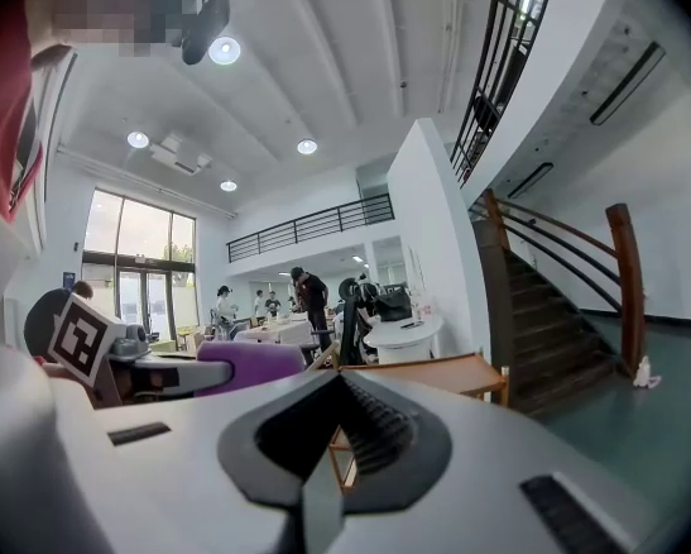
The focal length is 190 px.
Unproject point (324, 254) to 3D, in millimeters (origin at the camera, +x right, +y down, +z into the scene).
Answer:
(-582, -602, 5130)

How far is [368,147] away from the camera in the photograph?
4.701m

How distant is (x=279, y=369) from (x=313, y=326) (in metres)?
2.504

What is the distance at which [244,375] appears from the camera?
173mm

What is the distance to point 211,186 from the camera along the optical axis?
497.8 centimetres

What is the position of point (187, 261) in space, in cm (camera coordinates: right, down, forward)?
(-462.3, -46.3, 461.6)

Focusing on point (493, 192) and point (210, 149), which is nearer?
point (493, 192)

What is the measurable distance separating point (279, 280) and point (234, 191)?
346.4 cm

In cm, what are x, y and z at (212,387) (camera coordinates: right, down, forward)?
(-13.2, 11.1, 15.1)

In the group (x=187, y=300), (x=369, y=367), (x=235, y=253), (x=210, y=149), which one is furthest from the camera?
(x=235, y=253)

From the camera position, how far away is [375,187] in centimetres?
577.6

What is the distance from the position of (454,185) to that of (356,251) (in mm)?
4295

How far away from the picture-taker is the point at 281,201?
5.508 m

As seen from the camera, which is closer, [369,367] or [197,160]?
[369,367]

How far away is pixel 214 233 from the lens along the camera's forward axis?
212.69 inches

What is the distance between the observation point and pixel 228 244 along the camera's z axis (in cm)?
591.3

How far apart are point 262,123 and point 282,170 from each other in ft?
5.647

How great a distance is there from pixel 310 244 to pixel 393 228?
2.237 meters

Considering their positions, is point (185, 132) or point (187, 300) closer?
point (185, 132)

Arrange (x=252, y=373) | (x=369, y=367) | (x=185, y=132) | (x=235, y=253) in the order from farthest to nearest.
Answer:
(x=235, y=253)
(x=185, y=132)
(x=369, y=367)
(x=252, y=373)

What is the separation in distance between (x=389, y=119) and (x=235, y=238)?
6054 mm

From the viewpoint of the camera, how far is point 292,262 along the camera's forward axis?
5.376 metres

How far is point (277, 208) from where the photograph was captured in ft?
18.108
